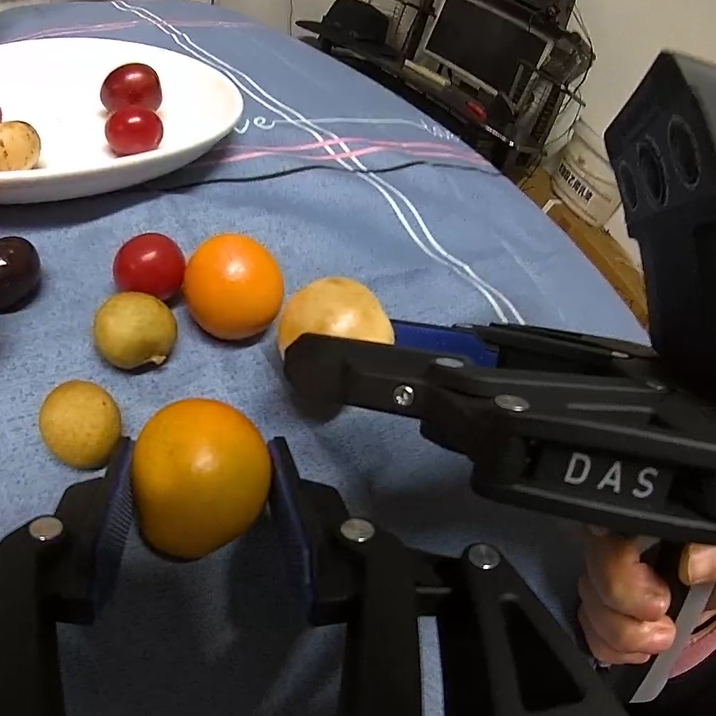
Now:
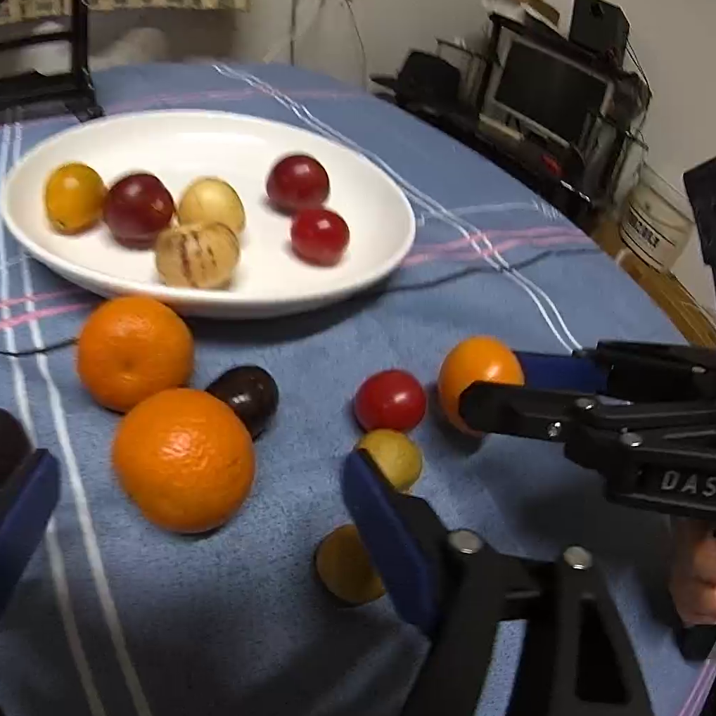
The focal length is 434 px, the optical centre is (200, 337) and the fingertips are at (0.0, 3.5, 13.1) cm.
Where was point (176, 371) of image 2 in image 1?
out of view
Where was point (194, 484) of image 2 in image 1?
out of view
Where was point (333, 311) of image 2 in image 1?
[131, 197]
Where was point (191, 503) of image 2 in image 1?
out of view
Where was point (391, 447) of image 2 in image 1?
[128, 304]
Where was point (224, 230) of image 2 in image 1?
[20, 125]
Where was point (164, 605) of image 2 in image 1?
out of view
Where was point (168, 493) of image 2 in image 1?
out of view
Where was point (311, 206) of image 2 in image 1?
[134, 107]
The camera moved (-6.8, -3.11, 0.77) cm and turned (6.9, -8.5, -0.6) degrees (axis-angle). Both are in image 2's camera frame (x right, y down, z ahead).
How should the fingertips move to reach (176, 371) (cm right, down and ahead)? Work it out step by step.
Same point in image 1: out of view, so can't triangulate
Estimated depth ≈ 15.4 cm
Right of the camera = (x - centre x) × depth / focal length = (176 - 200) × 15.4 / 434 = -0.9 cm
Down from the camera = (y - centre y) × depth / focal length = (371 - 337) × 15.4 / 434 = 1.2 cm
From the fingertips = (right, down, depth) - fingertips = (-0.9, 1.2, 15.4) - (0.0, 3.5, 13.1) = (-0.9, -2.3, 2.3) cm
Between the fingers? no
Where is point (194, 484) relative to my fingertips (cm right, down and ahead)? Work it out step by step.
Same point in image 1: out of view, so can't triangulate
Estimated depth ≈ 11.2 cm
Right of the camera ≈ -0.2 cm
Down from the camera ≈ 4.0 cm
From the fingertips = (right, down, depth) - fingertips = (-0.2, 4.0, 11.2) - (0.0, 3.5, 13.1) = (-0.2, 0.5, -1.9) cm
Between the fingers? yes
